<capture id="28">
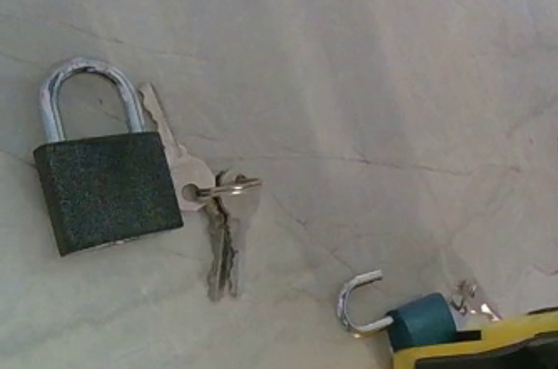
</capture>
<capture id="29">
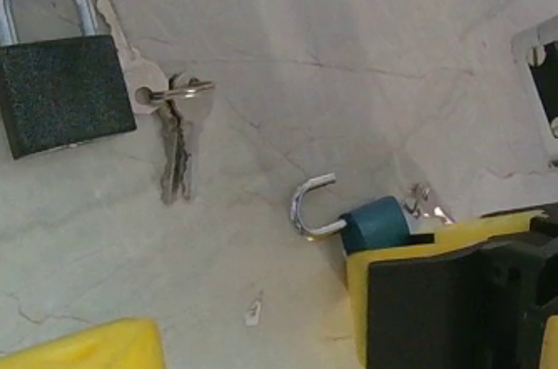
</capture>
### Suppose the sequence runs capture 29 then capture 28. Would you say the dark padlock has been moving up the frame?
No.

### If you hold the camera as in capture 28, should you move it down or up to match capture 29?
Down.

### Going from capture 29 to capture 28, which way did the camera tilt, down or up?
Up.

